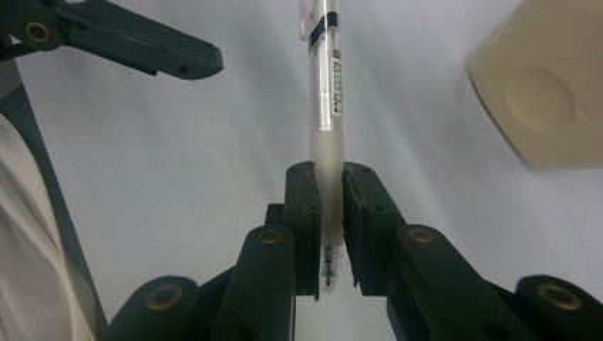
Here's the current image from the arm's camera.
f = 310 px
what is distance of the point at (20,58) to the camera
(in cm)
~20 centimetres.

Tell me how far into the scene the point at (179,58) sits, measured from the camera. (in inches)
~4 inches.

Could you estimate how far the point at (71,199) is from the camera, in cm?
~19 centimetres.

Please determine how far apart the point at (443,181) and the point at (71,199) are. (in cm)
~22 centimetres.

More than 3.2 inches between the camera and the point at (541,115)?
Yes.

